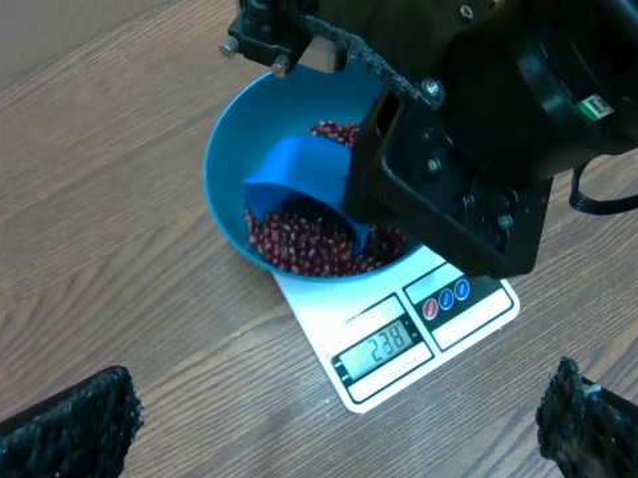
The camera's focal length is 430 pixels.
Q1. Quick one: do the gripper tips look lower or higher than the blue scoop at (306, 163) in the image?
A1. lower

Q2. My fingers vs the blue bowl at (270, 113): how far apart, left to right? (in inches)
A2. left 2.3 inches

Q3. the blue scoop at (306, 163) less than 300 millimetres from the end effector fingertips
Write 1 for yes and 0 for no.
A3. 1

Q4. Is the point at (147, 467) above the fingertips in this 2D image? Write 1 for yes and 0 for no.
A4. 0

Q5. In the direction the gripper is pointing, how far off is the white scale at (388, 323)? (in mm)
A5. approximately 192 millimetres

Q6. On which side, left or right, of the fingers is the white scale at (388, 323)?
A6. right

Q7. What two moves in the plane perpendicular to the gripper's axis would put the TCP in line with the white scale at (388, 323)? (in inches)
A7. right 1.2 inches; down 4.9 inches

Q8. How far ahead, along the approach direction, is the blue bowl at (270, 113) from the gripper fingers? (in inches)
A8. approximately 10.2 inches

